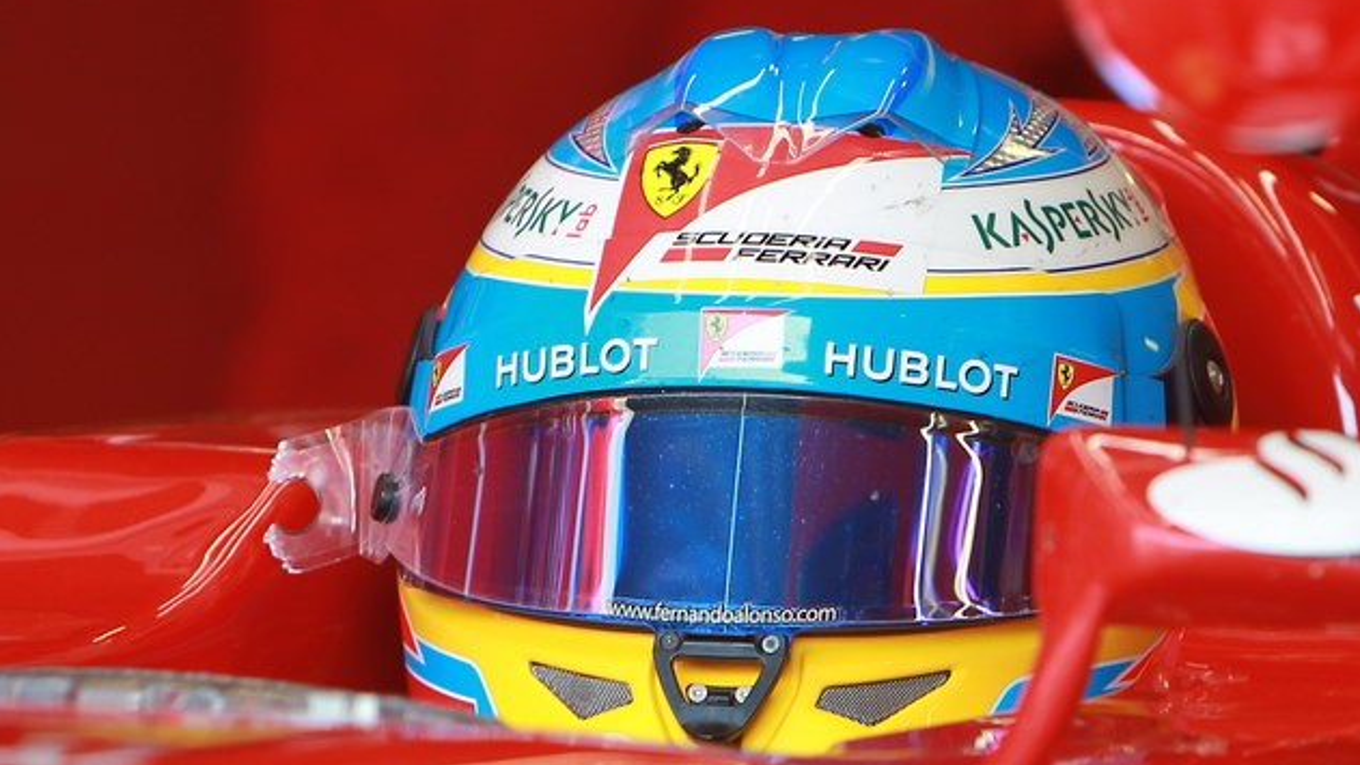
Note to self: check how much farther the dark tinted visor at pixel <733, 513> is from the camera than the side mirror at pixel <1287, 552>. Give it in centimeters. Use a full sentence. -> Compared with the side mirror at pixel <1287, 552>, the dark tinted visor at pixel <733, 513> is farther from the lens by 28 centimetres.
Estimate how far from the lens the racing helmet is. Give it in centimeters. Use a full sentence. -> The distance between the lens and the racing helmet is 174 centimetres.
What's the z-distance of the spot at pixel <699, 136> from the camera? Give it in centimeters. Use a full sentence. -> The spot at pixel <699, 136> sits 183 centimetres from the camera.
Give me the depth of the spot at pixel <91, 699>. Give it in centimeters. Use a full sentence. -> The estimated depth of the spot at pixel <91, 699> from the camera is 155 centimetres.
How far away does the spot at pixel <895, 300> sit from the point where this was shot? Give it in centimeters. Use a full sentence. -> From where the picture was taken, the spot at pixel <895, 300> is about 176 centimetres away.
